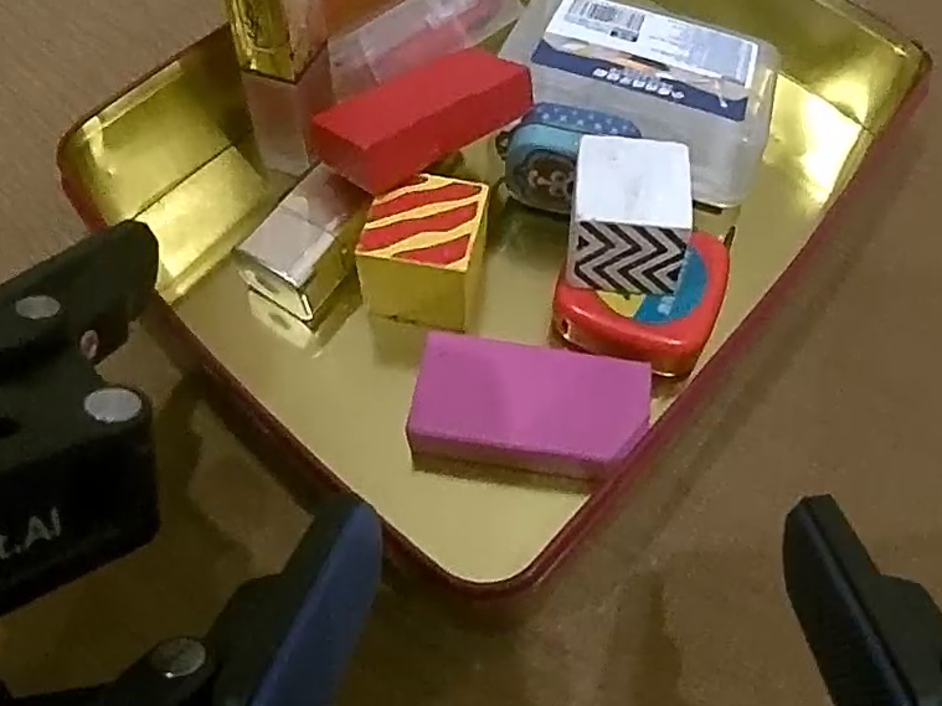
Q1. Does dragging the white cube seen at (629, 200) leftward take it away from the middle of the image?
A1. no

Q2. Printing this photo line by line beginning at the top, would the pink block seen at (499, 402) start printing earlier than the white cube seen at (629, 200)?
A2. no

